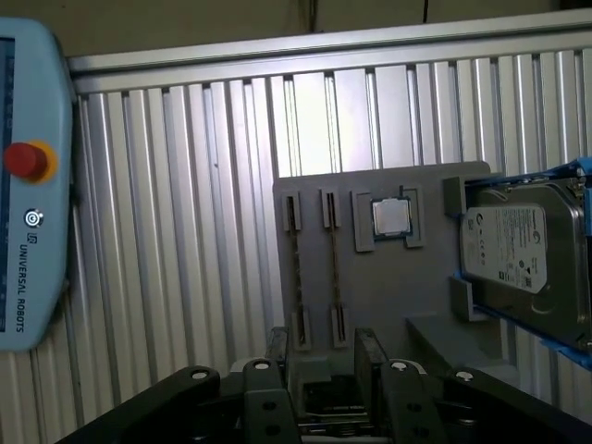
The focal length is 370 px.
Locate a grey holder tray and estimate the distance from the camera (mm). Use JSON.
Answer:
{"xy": [388, 288], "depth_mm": 348}

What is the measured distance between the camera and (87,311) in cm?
36.4

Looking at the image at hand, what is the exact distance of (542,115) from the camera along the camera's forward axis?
0.35 metres

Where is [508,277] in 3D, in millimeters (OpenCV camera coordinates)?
(157, 39, 269)

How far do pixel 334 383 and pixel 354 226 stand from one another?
0.456 ft

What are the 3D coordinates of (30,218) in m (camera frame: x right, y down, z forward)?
(-0.236, -0.006, 0.320)

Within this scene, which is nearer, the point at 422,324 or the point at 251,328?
the point at 422,324

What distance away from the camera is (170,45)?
369 mm

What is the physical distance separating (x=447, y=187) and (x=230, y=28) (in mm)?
265

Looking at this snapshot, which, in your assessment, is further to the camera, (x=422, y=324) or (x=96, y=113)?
(x=96, y=113)

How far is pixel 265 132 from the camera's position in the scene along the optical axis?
35.2 centimetres

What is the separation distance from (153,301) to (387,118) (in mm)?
289

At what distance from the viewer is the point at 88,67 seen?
350 millimetres

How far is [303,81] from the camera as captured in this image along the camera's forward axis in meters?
0.35

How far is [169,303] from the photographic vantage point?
36.1cm

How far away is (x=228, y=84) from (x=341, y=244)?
0.19m

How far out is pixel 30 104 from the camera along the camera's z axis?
31.5 centimetres

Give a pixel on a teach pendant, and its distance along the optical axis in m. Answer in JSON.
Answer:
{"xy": [28, 194], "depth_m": 0.319}
